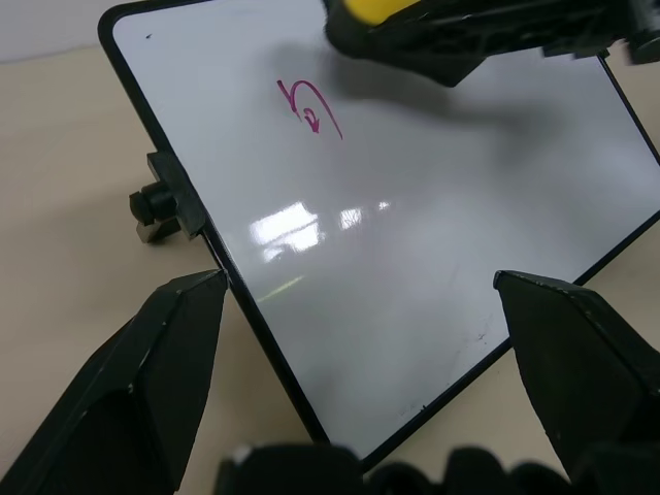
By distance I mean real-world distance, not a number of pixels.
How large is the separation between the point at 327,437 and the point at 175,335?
3.82 inches

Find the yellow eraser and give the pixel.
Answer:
(387, 11)

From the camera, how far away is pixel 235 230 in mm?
153

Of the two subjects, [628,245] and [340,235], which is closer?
[340,235]

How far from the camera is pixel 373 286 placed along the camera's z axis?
0.169 meters

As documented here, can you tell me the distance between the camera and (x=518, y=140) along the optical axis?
21.8 centimetres

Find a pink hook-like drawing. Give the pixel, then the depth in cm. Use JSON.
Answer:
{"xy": [309, 107], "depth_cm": 17.7}

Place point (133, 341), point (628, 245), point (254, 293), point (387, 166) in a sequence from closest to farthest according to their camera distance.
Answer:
point (133, 341) < point (254, 293) < point (387, 166) < point (628, 245)

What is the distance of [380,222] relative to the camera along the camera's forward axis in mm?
177

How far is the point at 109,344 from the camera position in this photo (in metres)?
0.066

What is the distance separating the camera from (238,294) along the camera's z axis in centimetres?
14.8

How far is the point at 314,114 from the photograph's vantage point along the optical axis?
6.96 inches

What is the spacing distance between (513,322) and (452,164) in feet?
0.382

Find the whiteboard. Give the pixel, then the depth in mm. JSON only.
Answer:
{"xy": [413, 268], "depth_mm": 178}

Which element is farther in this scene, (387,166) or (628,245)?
(628,245)

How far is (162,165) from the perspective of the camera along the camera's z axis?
146mm

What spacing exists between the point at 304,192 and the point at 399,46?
6.4cm

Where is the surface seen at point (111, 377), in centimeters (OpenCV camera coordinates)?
(-3.2, 1.9, 6.0)

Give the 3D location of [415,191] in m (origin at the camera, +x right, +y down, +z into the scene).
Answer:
(0.039, -0.027, 0.187)

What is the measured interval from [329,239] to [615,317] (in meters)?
0.109
